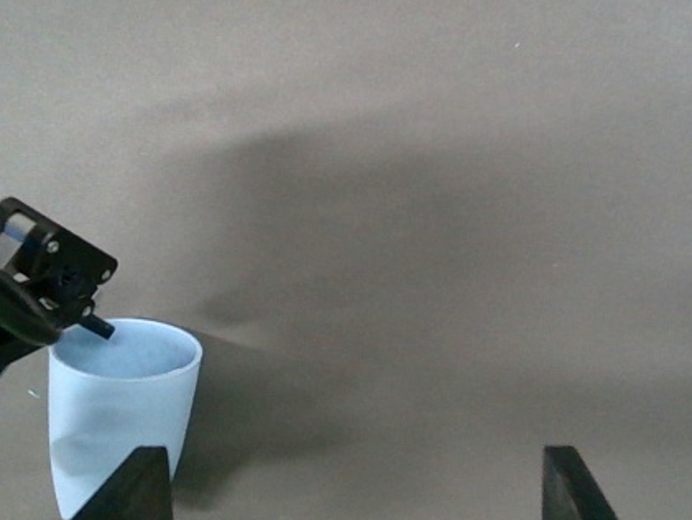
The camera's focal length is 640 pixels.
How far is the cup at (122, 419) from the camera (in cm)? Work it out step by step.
Actual span ≈ 6.6 cm
Edge pixels: (50, 419), (188, 419)
Apparent span = 188 - 50 = 138 px
Depth = focal length · actual span / apparent span = 640 · 6.6 / 138 = 30.6 cm
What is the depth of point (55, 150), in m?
0.385
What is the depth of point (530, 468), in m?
0.367
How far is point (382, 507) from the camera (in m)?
0.381
